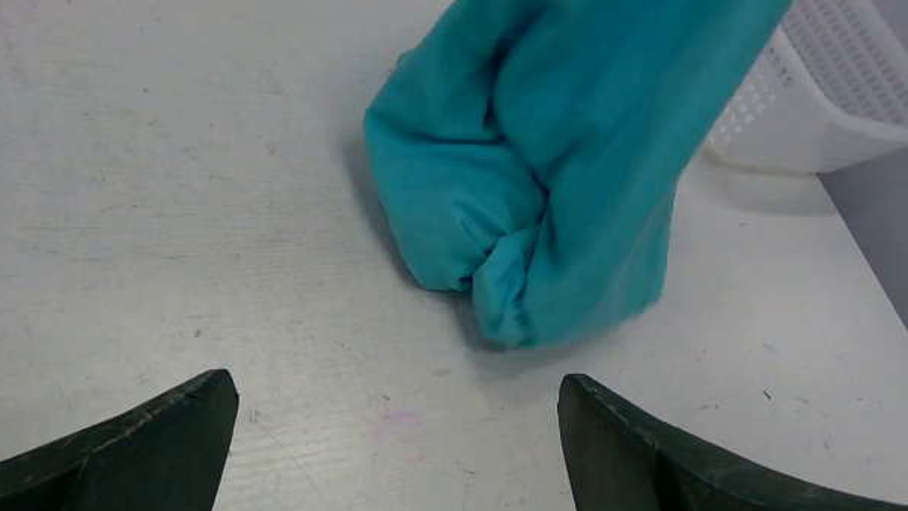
Compute the distance along the gripper's forward axis from the finger tips to the teal cloth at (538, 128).
=> About 19.5 cm.
The teal cloth right of the gripper?
=> Yes.
